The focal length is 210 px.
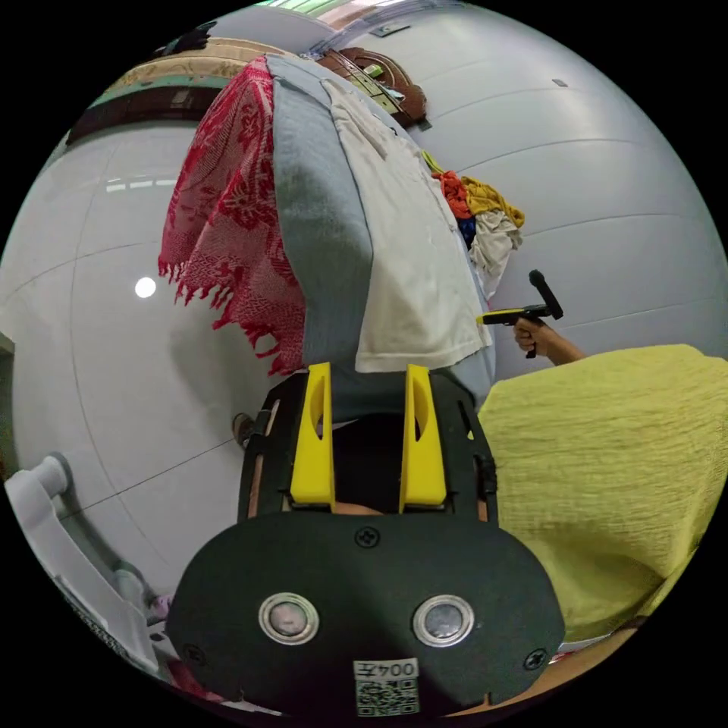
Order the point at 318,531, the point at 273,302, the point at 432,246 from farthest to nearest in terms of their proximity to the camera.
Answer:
the point at 432,246
the point at 273,302
the point at 318,531

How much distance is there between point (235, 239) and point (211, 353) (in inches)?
36.03

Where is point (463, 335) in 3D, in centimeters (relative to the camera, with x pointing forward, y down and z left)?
(51.0, -9.4, -24.5)

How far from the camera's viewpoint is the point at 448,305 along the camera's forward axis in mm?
450

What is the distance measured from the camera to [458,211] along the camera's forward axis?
3.245ft

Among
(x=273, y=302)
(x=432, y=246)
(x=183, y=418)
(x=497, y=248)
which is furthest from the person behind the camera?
(x=497, y=248)

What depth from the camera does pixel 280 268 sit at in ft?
0.91

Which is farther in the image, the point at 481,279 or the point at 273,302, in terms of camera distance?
the point at 481,279

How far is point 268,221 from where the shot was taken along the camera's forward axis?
0.839ft

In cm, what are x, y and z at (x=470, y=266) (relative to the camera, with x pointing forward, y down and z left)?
(97.7, -55.8, -54.4)

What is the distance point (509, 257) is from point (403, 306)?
1799 mm

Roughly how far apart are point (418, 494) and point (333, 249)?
0.27 meters

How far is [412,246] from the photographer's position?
0.35 metres

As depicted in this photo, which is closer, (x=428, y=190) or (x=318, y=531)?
(x=318, y=531)

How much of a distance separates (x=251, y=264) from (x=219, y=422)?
3.144 feet

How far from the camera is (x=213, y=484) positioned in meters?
0.85

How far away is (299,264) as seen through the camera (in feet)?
0.86

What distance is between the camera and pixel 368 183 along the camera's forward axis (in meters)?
0.27

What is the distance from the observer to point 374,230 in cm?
25.1

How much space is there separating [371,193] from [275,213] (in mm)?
150

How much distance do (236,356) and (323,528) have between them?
49.49 inches

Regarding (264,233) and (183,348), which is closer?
(264,233)

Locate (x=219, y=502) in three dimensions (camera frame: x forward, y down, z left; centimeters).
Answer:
(84.7, 69.2, 78.9)
